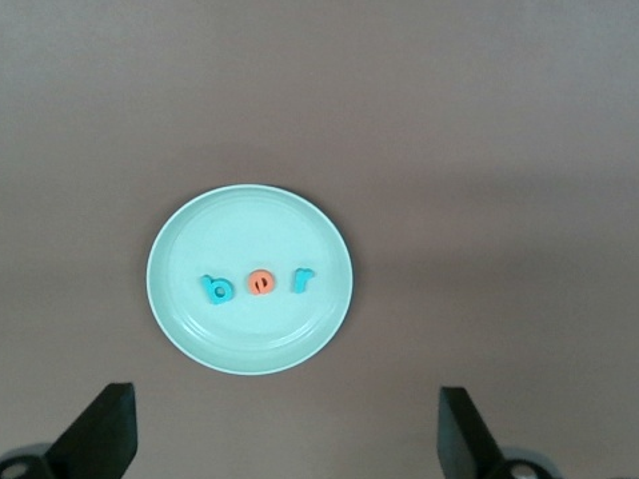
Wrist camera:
Looking at pixel <367, 298> and pixel <150, 59>, the camera sits closer to pixel <150, 59>.
The estimated depth of the green plate at <248, 335> from the camera is 54 centimetres.
Seen from the camera, pixel <264, 464> lies at a depth of 60 centimetres.
